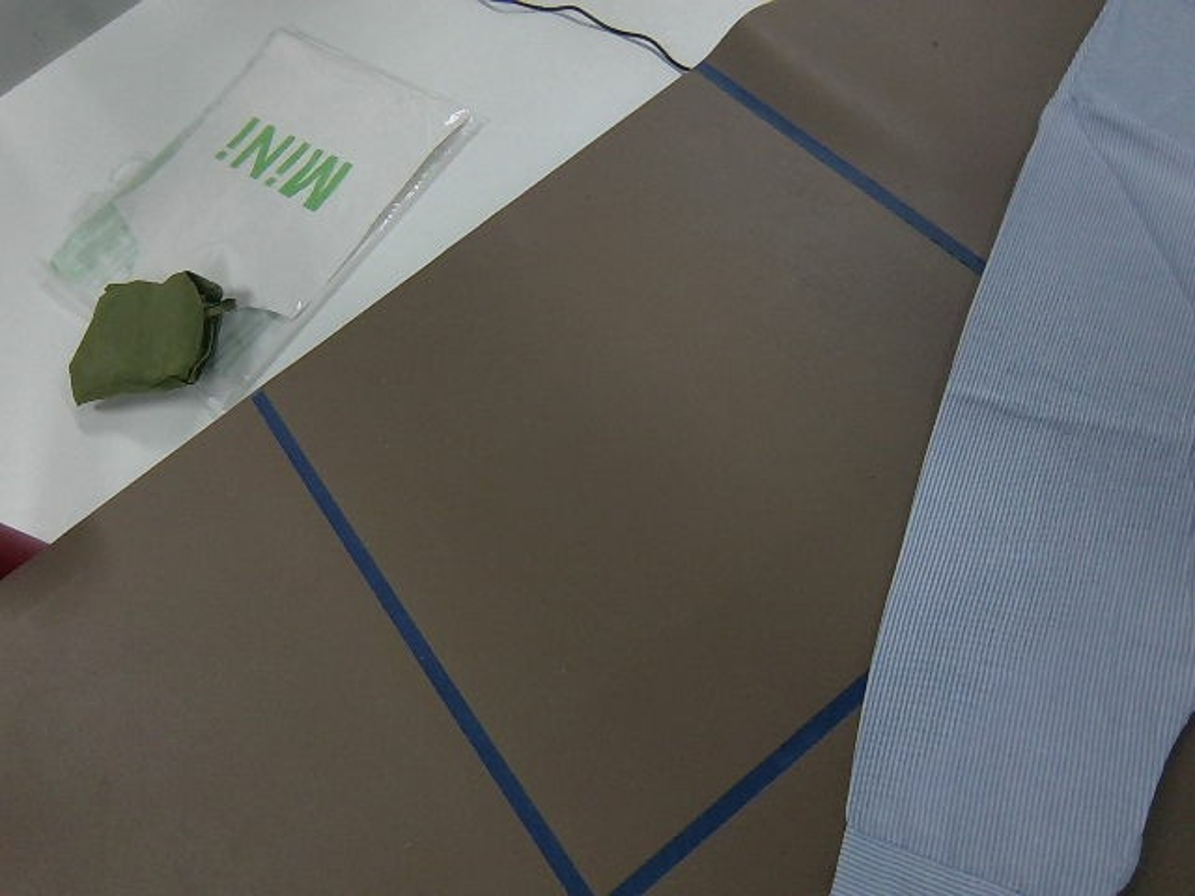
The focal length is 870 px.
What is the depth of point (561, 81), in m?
0.82
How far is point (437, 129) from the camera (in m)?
0.82
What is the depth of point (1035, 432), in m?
0.47
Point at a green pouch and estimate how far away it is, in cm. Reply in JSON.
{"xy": [152, 336], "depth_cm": 72.6}
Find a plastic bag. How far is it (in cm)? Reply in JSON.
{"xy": [301, 168], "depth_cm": 83.3}
